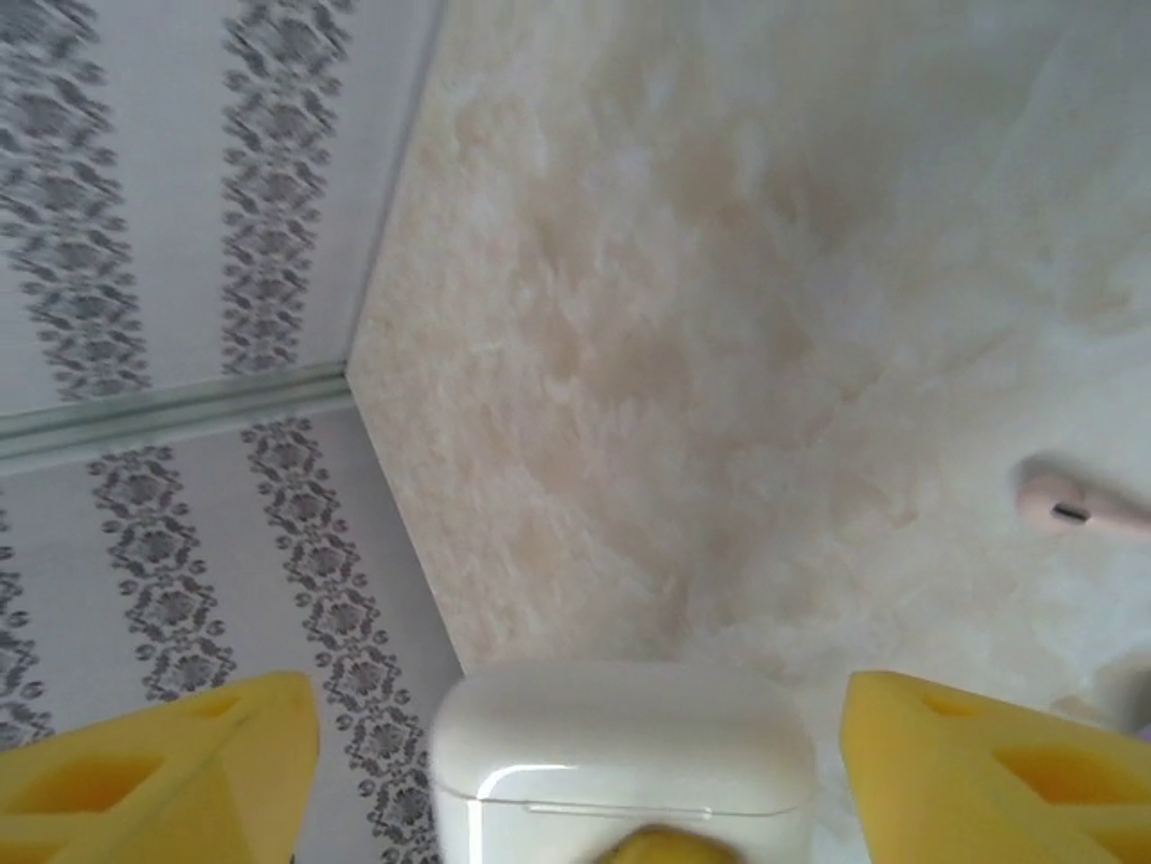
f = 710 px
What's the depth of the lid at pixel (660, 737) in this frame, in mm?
Roughly 99 millimetres from the viewpoint.
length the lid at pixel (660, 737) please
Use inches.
Probably 2.2 inches.
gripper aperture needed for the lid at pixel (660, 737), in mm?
About 20 millimetres, judging by the image.
